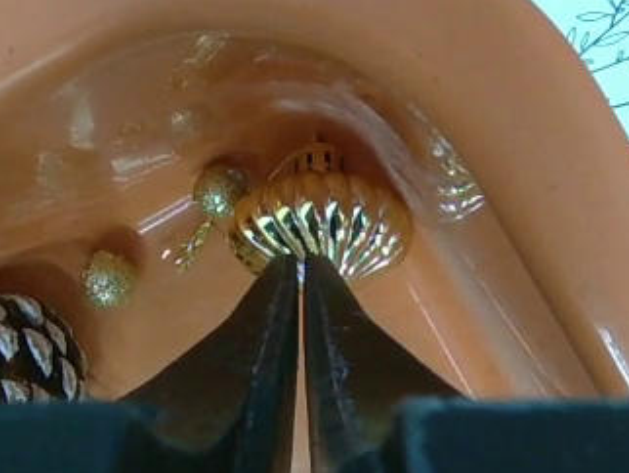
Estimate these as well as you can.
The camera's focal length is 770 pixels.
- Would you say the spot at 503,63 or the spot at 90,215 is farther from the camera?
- The spot at 90,215.
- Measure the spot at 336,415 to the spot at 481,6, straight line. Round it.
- Around 5 cm.
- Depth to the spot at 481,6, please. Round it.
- Around 10 cm.
